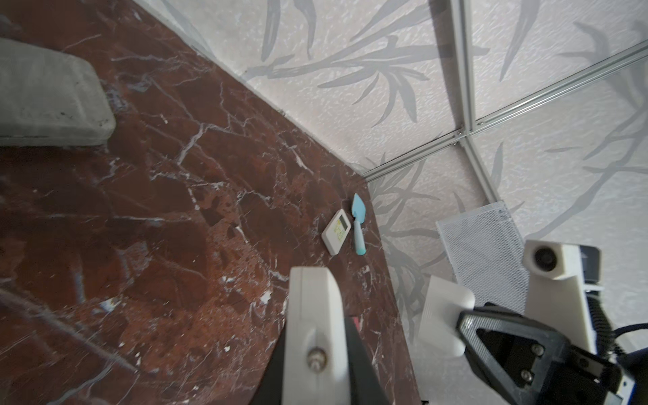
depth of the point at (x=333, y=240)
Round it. Estimated at 20in.
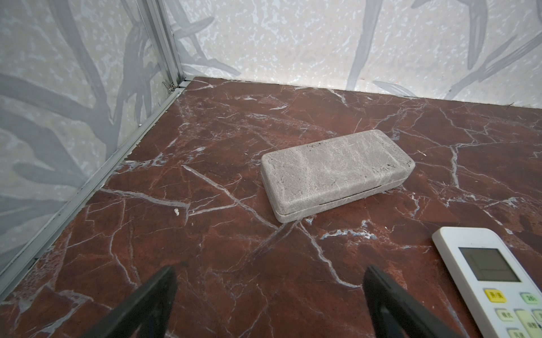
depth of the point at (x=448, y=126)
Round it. Estimated at 12in.
